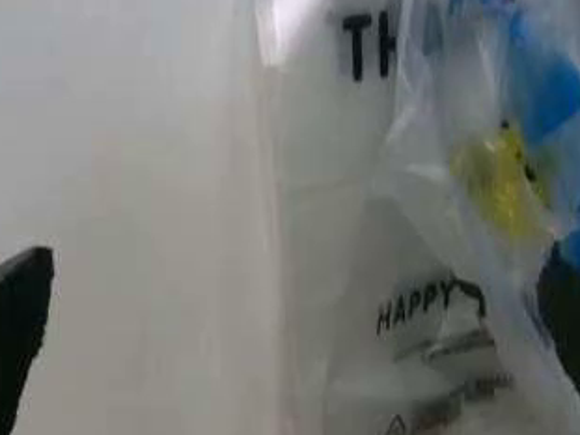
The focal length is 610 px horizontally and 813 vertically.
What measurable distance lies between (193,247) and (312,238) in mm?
81

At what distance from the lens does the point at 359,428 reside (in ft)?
1.370

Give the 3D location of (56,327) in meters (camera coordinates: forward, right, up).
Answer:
(0.390, -0.157, -0.055)

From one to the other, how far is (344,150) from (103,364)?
194mm

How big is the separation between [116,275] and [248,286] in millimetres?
91

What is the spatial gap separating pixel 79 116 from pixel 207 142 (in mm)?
83

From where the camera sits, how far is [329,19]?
36.7 centimetres

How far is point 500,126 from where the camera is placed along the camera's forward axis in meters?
0.407

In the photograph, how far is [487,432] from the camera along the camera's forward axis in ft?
1.450

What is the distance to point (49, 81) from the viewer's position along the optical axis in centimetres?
36.5

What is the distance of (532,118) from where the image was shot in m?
0.402

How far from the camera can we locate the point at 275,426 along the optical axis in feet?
1.450

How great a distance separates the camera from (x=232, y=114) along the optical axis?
1.306ft

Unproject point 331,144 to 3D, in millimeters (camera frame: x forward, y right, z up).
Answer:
(383, 24, 33)

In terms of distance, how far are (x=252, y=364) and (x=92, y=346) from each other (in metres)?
0.113

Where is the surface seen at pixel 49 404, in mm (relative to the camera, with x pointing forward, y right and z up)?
(396, -166, -96)

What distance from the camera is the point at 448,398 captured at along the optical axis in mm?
432

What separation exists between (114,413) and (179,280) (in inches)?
3.36
